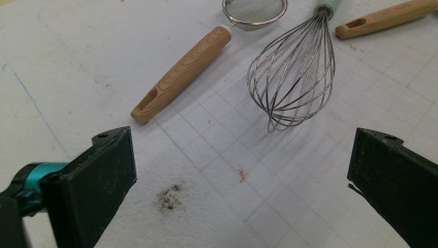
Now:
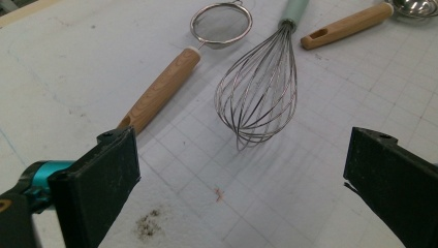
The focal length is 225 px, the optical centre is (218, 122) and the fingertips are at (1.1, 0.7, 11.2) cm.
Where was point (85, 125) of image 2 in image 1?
[110, 95]
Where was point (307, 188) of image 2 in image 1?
[335, 178]
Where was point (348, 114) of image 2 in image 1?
[382, 108]
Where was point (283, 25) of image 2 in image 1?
[319, 11]
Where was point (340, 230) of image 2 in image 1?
[368, 225]
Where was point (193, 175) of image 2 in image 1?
[217, 154]
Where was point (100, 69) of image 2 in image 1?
[127, 42]
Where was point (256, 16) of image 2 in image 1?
[290, 1]
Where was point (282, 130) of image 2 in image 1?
[312, 118]
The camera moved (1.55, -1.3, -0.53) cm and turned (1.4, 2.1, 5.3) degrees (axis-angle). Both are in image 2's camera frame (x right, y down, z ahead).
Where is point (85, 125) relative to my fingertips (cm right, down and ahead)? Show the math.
Same point in image 1: (110, 95)
Lens distortion: small
With the camera's turn undone = (110, 95) rotated by (-1.4, -2.1, -5.3) degrees = (98, 111)
Disparity in y = 111 - 125 = -14 px
Pixels from centre = 111 - 122 = -11 px
Depth = (focal length * move down - pixels from centre * move ahead) / disparity = (225 * (-1.3) - (-11) * (-0.53)) / (-14) = (-292.5 - 5.83) / (-14) = -298.33 / (-14) = 21.3 cm
Right of the camera = (x - centre x) * depth / focal length = (85 - 218) * 21.3 / 225 = -12.6 cm
Down from the camera = (y - centre y) * depth / focal length = (125 - 122) * 21.3 / 225 = 0.3 cm
Offset = (right, down, depth) - fingertips = (-12.6, 0.3, 21.3) - (1.1, 0.7, 11.2) = (-13.7, -0.4, 10.1) cm
Between the fingers? no
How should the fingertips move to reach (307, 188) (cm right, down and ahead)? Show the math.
Same point in image 1: (335, 178)
Lens distortion: small
With the camera's turn undone = (335, 178) rotated by (-1.4, -2.1, -5.3) degrees = (330, 172)
Disparity in x = 330 - 307 = 23 px
Pixels from centre = 330 - 218 = 112 px
Depth = (focal length * move right - pixels from centre * move ahead) / disparity = (225 * 1.55 - 112 * (-0.53)) / 23 = (348.75 - (-59.36)) / 23 = 408.11 / 23 = 17.7 cm
Right of the camera = (x - centre x) * depth / focal length = (307 - 218) * 17.7 / 225 = 7.0 cm
Down from the camera = (y - centre y) * depth / focal length = (188 - 122) * 17.7 / 225 = 5.2 cm
Offset = (right, down, depth) - fingertips = (7.0, 5.2, 17.7) - (1.1, 0.7, 11.2) = (5.9, 4.5, 6.5) cm
Between the fingers? no
